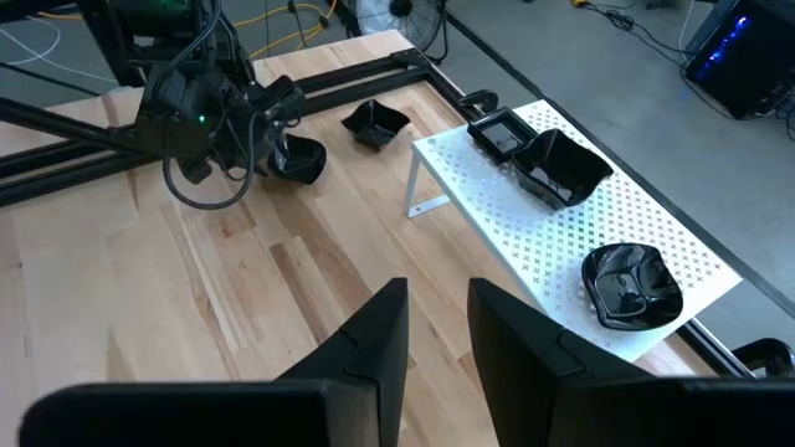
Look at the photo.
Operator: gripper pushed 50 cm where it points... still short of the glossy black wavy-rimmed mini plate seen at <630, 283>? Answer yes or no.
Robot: no
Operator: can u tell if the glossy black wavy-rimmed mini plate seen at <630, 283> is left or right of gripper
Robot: right
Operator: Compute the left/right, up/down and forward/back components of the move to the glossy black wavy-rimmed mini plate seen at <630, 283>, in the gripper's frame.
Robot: right by 19.8 cm, down by 12.7 cm, forward by 23.6 cm
